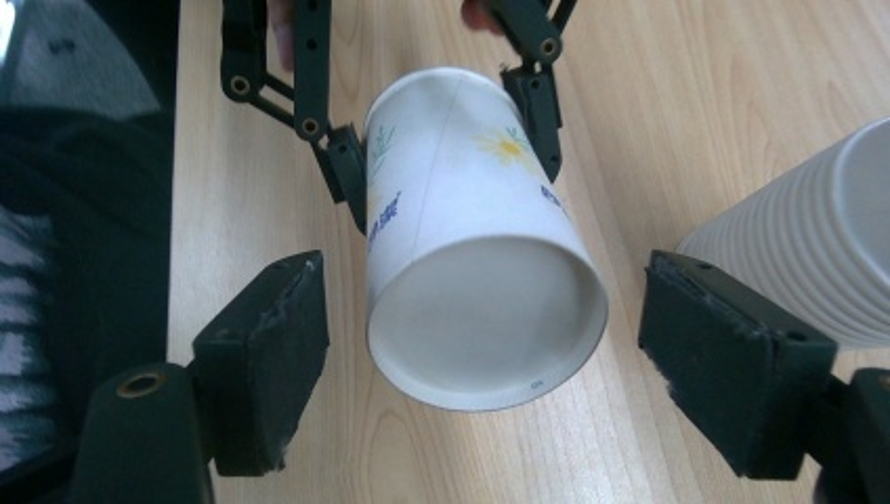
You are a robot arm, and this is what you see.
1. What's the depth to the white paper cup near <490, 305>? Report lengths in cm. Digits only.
10.4
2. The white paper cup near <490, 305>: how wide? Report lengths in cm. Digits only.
4.8
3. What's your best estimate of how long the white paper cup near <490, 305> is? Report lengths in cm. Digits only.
9.8
